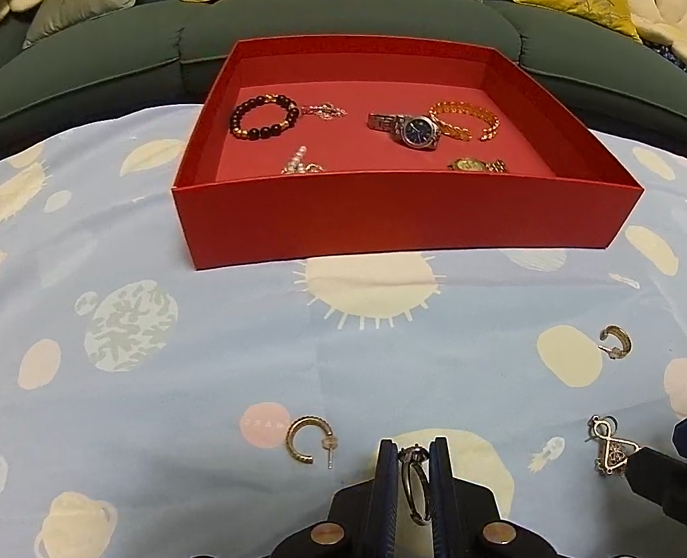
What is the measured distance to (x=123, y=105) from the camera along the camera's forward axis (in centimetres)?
76.9

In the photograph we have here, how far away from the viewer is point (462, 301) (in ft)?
0.610

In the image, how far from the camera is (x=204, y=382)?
15.7 centimetres

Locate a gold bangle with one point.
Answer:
[461, 121]

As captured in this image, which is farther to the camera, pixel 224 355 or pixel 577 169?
pixel 577 169

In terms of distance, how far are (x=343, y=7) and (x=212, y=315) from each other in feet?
2.627

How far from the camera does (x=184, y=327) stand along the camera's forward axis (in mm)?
175

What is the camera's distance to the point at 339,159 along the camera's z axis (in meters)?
0.265

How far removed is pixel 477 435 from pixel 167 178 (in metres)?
0.239

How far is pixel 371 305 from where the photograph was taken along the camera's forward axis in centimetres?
18.3

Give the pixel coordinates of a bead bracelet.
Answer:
[264, 117]

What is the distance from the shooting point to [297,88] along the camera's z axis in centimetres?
34.7

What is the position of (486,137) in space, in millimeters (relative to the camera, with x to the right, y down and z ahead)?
(105, -113, 295)

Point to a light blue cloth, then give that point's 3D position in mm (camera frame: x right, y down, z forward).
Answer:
[147,384], at (-84, 40, 156)

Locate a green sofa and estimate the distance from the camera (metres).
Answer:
(347, 16), 0.714 metres

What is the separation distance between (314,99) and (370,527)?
32.8 centimetres

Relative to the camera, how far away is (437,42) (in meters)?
0.335

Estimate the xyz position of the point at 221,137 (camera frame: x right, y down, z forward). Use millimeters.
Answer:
(-86, -99, 268)

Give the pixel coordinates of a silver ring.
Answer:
(416, 486)

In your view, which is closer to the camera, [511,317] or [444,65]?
[511,317]

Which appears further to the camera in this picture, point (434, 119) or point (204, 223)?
point (434, 119)

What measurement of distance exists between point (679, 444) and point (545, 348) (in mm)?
76

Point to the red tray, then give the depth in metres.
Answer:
(402,223), 0.192 metres
